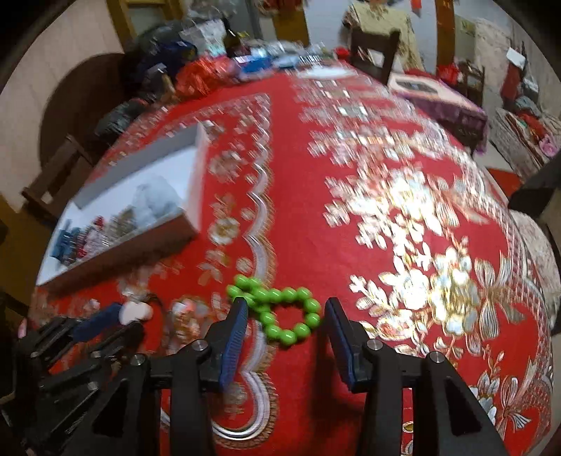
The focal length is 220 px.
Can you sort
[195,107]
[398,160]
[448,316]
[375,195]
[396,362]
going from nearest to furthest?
[396,362]
[448,316]
[375,195]
[398,160]
[195,107]

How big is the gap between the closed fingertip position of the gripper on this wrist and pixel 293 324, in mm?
15

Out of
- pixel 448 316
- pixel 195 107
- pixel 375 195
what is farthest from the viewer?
pixel 195 107

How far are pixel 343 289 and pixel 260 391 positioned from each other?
0.287 feet

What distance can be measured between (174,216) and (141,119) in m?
0.824

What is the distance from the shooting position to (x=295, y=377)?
0.116m

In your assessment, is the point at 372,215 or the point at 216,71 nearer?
the point at 372,215

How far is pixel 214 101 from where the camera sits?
0.457 m

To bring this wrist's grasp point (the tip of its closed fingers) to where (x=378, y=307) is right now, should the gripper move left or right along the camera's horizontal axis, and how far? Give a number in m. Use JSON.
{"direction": "right", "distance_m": 0.063}

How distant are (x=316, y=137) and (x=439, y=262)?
0.208 m

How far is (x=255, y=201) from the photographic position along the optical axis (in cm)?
20.3

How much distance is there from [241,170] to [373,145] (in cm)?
16.4

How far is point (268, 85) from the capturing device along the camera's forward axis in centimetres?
45.5

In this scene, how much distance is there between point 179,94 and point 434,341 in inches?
34.16

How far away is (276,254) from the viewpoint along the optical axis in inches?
6.55

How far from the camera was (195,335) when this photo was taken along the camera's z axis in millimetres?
141

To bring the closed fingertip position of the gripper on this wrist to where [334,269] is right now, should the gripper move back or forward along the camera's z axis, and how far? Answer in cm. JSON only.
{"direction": "forward", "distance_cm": 2.2}

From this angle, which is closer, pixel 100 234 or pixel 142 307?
pixel 142 307

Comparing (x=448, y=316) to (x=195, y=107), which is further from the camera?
(x=195, y=107)

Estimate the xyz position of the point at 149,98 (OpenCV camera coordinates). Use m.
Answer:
(-0.719, -0.821, 0.790)

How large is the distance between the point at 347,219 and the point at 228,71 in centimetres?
69.5

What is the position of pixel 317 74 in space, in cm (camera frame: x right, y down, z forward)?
(10.3, -50.7, 47.0)

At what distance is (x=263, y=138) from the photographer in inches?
10.72

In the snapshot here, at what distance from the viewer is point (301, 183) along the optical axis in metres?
0.205

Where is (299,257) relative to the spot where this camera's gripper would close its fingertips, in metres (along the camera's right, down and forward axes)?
(0.012, -0.030, 0.032)

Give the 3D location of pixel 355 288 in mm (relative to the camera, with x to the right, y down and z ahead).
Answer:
(50, 27, 141)

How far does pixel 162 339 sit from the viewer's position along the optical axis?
14.2 centimetres
